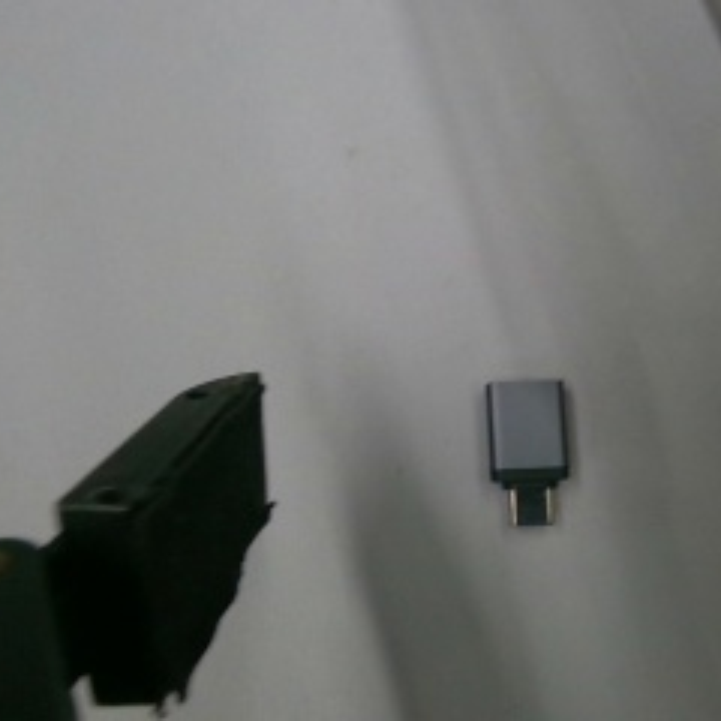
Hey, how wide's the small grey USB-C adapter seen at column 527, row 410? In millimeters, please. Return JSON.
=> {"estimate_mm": 14}
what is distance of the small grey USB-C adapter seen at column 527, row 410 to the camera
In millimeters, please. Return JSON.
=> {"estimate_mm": 121}
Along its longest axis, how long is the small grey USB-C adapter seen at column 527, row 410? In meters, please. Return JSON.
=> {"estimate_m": 0.026}
